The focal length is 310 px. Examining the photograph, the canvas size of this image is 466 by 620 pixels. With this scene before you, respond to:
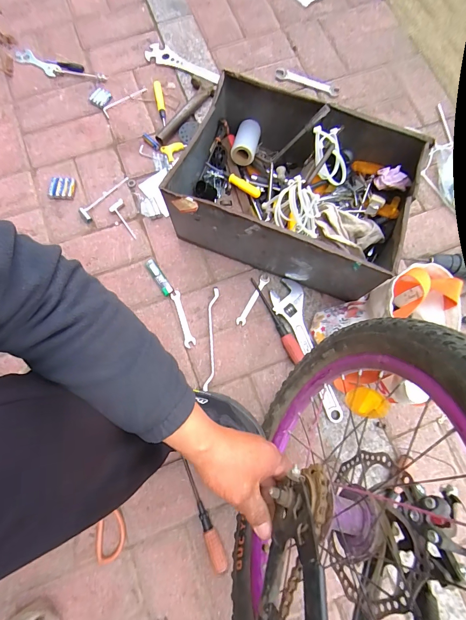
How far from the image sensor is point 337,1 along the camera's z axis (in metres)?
0.788

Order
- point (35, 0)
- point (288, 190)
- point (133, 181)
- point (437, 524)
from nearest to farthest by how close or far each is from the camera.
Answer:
1. point (437, 524)
2. point (288, 190)
3. point (133, 181)
4. point (35, 0)

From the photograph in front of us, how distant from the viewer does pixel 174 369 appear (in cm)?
32.9

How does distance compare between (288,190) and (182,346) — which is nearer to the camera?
(288,190)

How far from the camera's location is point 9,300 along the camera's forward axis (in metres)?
0.227

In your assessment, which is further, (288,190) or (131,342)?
(288,190)

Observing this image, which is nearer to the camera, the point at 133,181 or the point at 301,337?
the point at 301,337

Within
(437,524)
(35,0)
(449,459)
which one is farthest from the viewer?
(35,0)

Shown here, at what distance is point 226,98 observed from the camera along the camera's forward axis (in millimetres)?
599

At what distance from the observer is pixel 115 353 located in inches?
11.26

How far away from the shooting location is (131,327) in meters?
0.305

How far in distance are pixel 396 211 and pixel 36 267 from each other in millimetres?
611

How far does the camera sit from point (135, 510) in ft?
1.823

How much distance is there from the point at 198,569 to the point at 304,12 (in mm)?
1269

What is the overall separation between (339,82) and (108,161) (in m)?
0.588

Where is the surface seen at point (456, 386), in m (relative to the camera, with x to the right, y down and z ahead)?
(0.180, 0.062, 0.247)

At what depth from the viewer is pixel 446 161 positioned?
0.668 metres

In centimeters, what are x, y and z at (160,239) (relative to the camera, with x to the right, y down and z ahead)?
(-16.0, -15.5, 67.5)

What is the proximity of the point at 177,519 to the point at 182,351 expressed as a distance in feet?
0.979

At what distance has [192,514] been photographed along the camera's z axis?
0.554 meters

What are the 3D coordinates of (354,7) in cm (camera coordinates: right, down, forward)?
(31.1, -77.3, 78.2)

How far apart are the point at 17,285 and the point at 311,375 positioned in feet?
1.297

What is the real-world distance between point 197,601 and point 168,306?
51.6 cm
